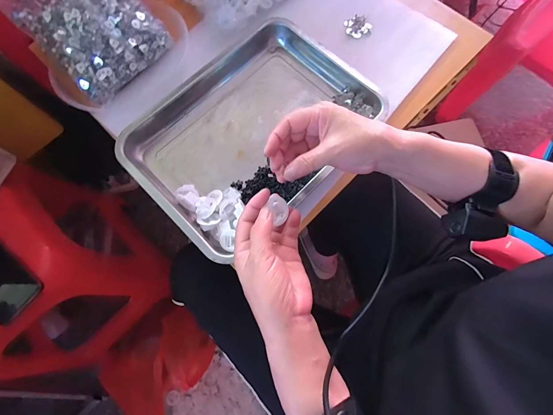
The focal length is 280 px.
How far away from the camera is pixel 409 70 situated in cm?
51.2

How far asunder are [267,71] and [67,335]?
1.03 metres

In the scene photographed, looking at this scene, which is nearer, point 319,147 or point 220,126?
point 319,147

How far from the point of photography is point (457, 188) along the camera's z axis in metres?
0.33

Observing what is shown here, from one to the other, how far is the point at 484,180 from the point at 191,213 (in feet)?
1.26

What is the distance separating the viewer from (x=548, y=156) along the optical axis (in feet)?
1.86

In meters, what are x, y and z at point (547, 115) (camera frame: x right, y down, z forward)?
(1.000, -0.340, 1.044)

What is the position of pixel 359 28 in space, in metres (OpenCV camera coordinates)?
(0.156, -0.336, 0.534)

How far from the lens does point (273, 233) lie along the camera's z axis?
1.169 feet

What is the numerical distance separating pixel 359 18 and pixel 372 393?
604 millimetres

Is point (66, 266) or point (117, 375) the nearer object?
point (66, 266)

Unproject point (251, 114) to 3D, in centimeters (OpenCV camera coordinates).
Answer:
(-4.4, -16.2, 49.3)

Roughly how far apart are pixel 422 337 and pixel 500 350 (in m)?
0.10

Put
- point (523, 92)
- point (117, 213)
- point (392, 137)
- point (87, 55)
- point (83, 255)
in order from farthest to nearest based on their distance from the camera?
point (523, 92) → point (117, 213) → point (83, 255) → point (87, 55) → point (392, 137)

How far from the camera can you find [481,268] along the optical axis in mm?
386

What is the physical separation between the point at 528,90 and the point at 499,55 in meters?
0.47

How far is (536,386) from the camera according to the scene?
0.17 m

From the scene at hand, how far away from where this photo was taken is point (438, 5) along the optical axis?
21.97 inches

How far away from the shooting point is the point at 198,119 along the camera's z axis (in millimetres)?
483

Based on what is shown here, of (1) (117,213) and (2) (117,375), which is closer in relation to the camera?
(2) (117,375)

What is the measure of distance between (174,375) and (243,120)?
1.956 ft

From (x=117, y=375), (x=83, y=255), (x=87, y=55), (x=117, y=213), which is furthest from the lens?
(x=117, y=213)

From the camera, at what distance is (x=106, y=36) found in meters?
0.46
